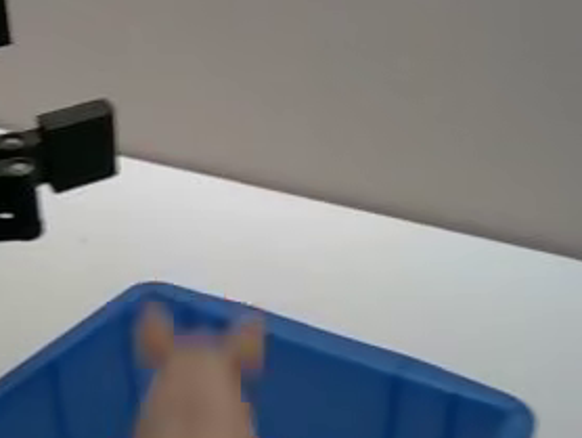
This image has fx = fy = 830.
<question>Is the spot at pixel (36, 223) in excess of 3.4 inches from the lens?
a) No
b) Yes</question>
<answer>b</answer>
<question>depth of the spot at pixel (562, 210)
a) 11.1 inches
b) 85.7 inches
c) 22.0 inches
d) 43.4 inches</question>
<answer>c</answer>
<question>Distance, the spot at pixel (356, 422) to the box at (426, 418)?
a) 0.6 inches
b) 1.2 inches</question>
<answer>b</answer>
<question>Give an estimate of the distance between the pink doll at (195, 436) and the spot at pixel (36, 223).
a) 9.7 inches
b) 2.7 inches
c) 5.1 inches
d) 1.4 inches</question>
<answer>b</answer>
